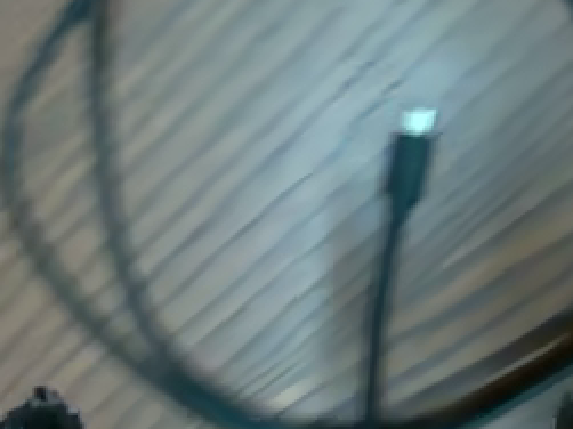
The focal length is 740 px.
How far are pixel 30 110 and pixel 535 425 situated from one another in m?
0.184

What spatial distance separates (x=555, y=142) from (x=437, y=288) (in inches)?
2.14

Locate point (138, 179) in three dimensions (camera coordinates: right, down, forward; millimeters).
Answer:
(-47, -11, 237)

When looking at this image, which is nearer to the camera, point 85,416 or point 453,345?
point 453,345

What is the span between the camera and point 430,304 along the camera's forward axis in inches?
8.60

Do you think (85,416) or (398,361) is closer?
(398,361)

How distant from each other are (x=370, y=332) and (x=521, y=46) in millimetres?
94

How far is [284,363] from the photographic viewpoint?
230mm

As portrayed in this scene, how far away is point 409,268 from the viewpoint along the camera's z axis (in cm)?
21.9

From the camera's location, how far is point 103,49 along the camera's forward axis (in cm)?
23.6

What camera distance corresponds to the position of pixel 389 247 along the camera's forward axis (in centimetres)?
21.9

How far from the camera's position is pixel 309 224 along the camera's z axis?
0.739 feet

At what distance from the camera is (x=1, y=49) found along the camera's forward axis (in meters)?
0.245

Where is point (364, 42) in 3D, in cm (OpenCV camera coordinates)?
(2.3, -5.1, 21.7)

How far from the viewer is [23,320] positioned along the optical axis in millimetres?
251

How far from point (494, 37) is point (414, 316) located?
85mm

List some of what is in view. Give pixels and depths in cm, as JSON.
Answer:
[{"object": "charger", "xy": [386, 309], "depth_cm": 22.2}]
